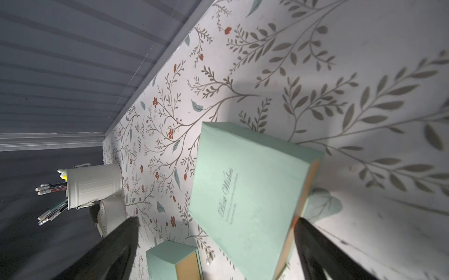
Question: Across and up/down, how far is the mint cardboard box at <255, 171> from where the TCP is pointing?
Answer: 23 mm right and 25 mm up

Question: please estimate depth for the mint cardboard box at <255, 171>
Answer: 100 mm

